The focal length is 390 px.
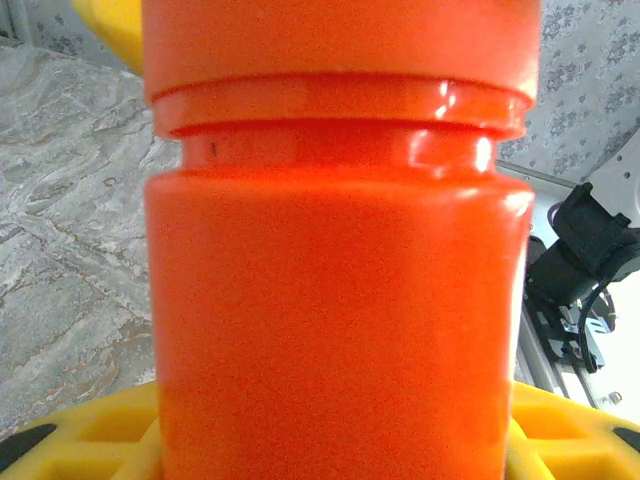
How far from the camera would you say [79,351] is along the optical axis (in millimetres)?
277

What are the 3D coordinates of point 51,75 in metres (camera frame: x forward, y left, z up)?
(0.491, 0.346, 0.209)

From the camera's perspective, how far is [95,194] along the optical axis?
380mm

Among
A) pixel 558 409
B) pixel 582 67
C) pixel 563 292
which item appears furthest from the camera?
pixel 582 67

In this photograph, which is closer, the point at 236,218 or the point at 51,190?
the point at 236,218

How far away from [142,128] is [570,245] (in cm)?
51.0

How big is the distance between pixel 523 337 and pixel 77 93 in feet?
1.971

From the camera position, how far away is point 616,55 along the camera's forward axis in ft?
1.931

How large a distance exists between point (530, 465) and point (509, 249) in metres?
0.031

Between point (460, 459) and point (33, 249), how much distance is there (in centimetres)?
37.3

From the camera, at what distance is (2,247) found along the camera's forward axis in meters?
0.314

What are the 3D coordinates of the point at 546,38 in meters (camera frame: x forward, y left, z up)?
(0.576, -0.329, 0.300)

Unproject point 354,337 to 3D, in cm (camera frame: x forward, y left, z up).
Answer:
(4.8, -0.4, -1.2)

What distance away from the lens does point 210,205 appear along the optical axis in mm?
48

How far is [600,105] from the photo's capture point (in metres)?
0.642

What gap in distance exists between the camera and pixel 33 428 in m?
0.062

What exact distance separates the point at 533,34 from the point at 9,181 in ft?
1.459

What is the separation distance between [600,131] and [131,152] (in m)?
0.740

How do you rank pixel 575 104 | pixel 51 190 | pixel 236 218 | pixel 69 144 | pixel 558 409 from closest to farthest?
pixel 236 218 < pixel 558 409 < pixel 51 190 < pixel 69 144 < pixel 575 104

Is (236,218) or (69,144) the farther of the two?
(69,144)

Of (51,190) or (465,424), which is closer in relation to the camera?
(465,424)

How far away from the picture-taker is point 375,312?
4.8 centimetres

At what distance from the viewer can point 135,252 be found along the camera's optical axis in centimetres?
34.9
